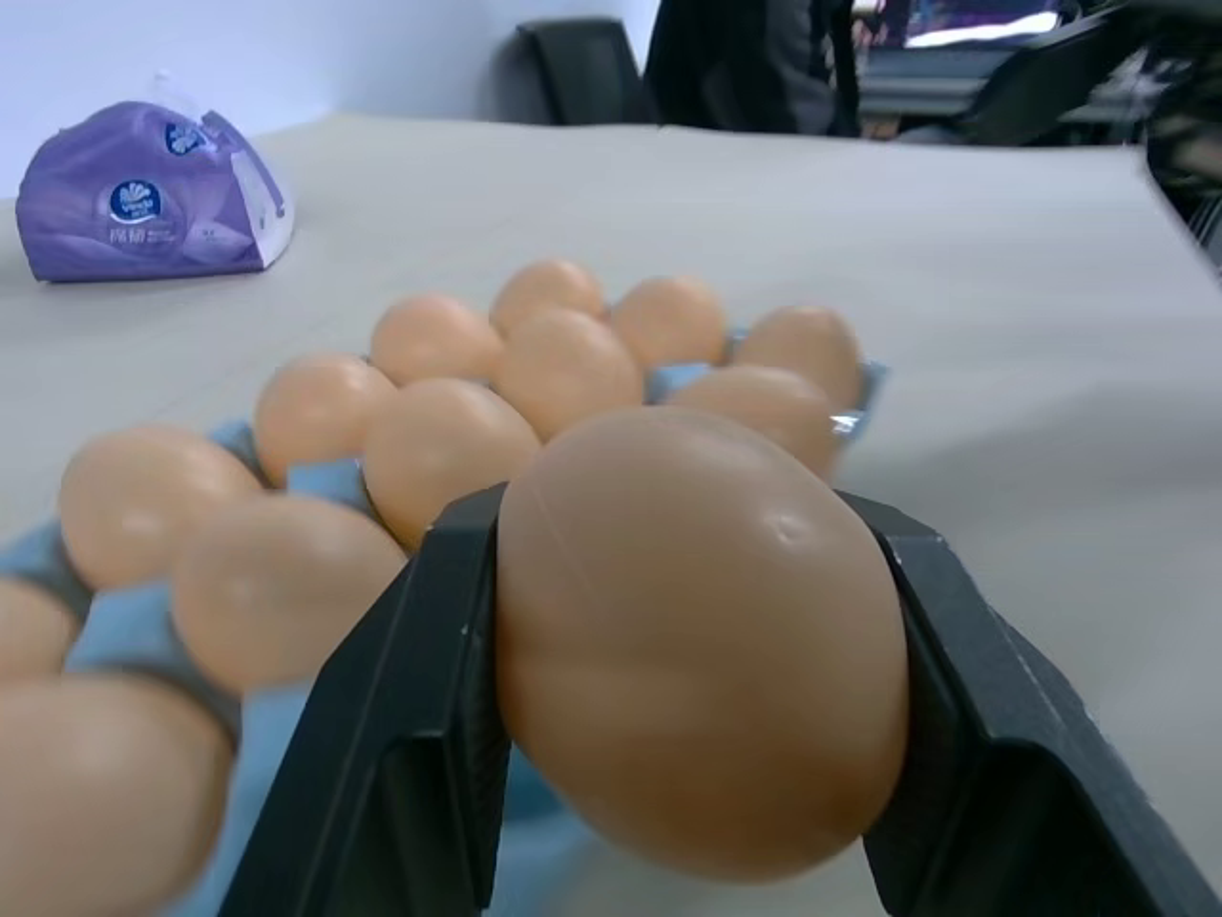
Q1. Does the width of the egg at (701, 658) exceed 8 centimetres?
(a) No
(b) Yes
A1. a

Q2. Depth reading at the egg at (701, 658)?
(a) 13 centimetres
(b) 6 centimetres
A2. b

